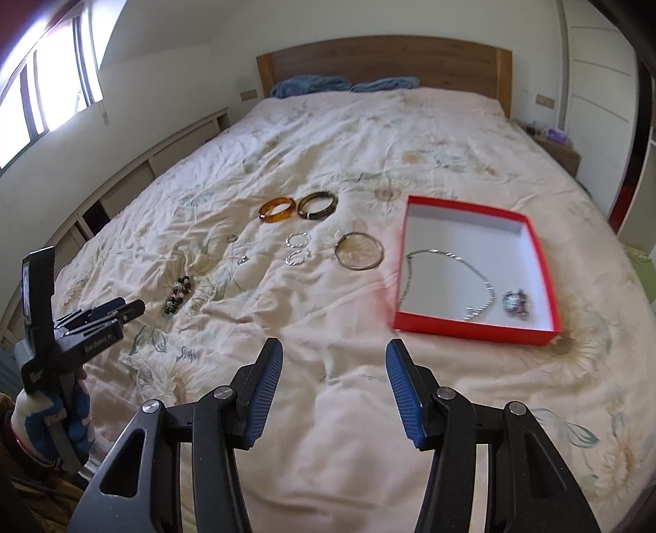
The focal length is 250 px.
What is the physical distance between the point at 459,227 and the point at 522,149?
2.118ft

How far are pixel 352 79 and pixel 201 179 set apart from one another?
1.371m

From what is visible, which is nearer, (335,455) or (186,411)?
(186,411)

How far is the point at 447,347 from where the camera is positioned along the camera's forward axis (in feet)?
0.795

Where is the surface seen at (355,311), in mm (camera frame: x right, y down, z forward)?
(26, 37, 296)

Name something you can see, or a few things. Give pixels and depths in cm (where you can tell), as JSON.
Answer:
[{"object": "silver chain", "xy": [462, 259]}, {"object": "red box", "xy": [471, 324], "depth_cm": 22.6}, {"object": "beaded bracelet", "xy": [177, 295]}]

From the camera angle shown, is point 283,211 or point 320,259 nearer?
point 320,259

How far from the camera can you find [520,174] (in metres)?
0.471

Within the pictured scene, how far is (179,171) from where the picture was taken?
849mm

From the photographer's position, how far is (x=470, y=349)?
0.236m

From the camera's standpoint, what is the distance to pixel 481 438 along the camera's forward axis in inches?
2.40

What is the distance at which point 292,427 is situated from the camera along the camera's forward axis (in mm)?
211

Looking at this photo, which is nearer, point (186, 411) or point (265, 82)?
point (186, 411)

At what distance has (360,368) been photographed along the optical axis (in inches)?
9.67

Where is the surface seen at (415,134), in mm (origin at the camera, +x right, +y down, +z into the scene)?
(267, -473, 695)

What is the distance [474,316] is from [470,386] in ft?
0.292

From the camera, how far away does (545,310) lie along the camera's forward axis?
23.5cm

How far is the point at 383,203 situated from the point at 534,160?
610 mm
